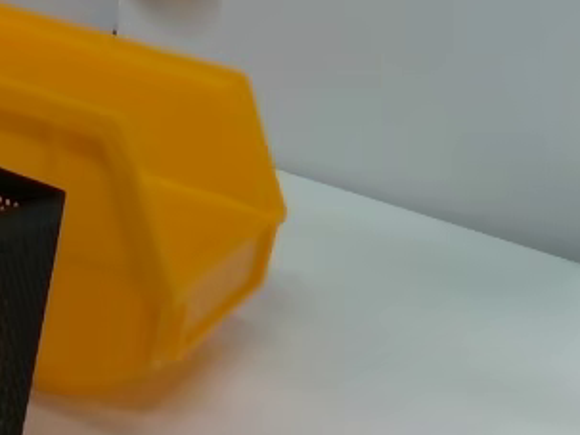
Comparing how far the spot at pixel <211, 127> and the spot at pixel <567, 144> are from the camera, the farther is the spot at pixel <567, 144>.
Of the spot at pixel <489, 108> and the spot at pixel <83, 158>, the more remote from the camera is the spot at pixel <489, 108>.
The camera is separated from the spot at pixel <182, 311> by 44.3 cm.
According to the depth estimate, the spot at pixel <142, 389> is 48.7 cm from the camera.
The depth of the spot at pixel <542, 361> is 61.2 cm.
